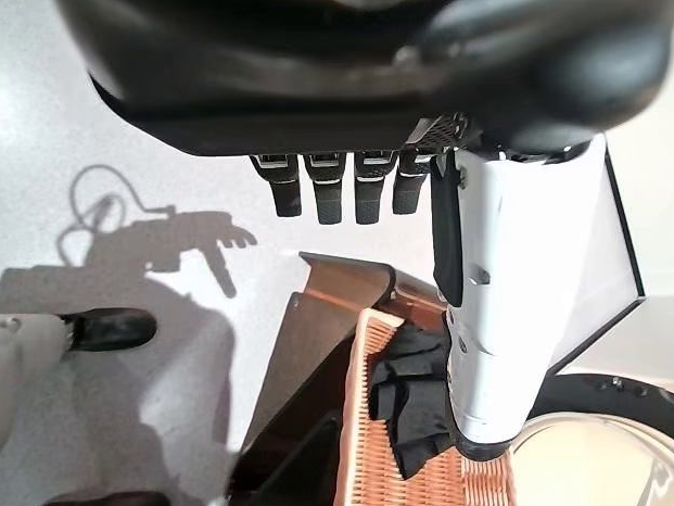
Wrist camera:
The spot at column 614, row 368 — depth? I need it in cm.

102.6 cm.

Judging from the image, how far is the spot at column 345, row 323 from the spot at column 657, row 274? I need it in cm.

134.6 cm.

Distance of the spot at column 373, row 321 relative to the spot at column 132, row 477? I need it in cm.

50.3 cm.

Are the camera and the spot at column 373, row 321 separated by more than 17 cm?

Yes.

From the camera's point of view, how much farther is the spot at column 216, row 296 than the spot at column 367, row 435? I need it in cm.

33.6 cm.

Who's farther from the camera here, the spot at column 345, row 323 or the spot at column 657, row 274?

The spot at column 657, row 274.

